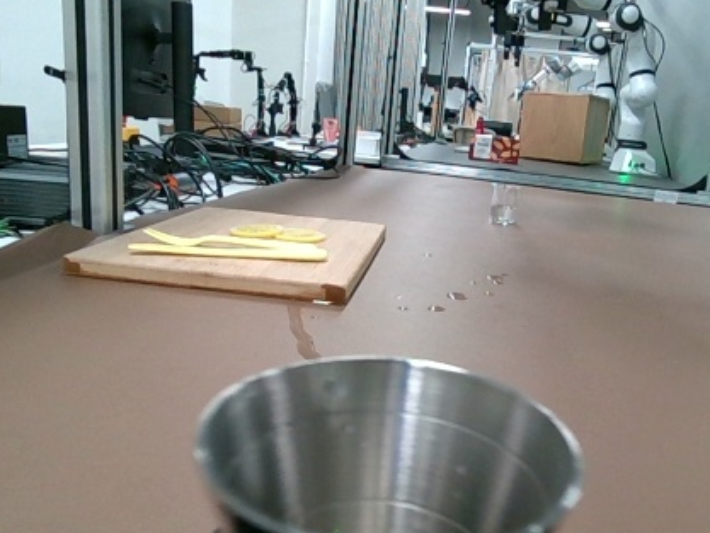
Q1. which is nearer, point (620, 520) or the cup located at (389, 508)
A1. cup located at (389, 508)

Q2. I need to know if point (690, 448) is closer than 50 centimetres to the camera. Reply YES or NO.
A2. YES

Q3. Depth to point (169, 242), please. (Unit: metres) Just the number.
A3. 0.619

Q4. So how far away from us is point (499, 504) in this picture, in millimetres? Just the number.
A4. 103

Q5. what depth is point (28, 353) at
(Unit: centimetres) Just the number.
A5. 40.1

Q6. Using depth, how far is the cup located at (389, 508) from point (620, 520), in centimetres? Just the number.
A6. 19.5

